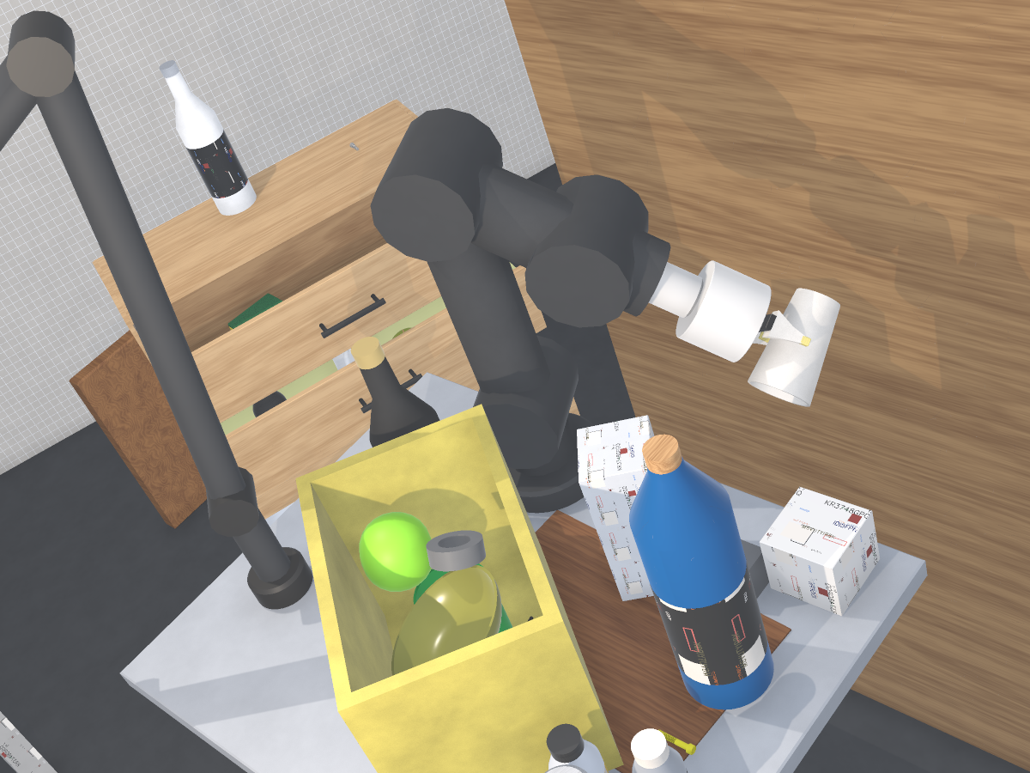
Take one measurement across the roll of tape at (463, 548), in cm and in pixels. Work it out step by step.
True size ≈ 5.3 cm
Endpoints: (427, 556), (483, 545)
Apparent size = √((483 − 427)² + (556 − 545)²) = 57 px
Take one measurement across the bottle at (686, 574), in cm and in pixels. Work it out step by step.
True size ≈ 8.5 cm
Endpoints: (651, 587), (745, 555)
Apparent size = √((745 − 651)² + (587 − 555)²) = 99 px
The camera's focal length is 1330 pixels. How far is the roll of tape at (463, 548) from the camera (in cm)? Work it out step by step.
Depth = focal length × true size ÷ apparent size = 1330 × 5.3 ÷ 57 = 123.7 cm
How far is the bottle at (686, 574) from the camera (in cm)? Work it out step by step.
Depth = focal length × true size ÷ apparent size = 1330 × 8.5 ÷ 99 = 114.2 cm
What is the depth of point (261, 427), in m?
2.31
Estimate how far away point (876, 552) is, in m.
1.32
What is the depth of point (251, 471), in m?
2.35
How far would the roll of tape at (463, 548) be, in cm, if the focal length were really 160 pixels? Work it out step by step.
Depth = focal length × true size ÷ apparent size = 160 × 5.3 ÷ 57 = 14.9 cm
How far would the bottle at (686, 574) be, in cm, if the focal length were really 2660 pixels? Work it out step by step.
Depth = focal length × true size ÷ apparent size = 2660 × 8.5 ÷ 99 = 228.4 cm
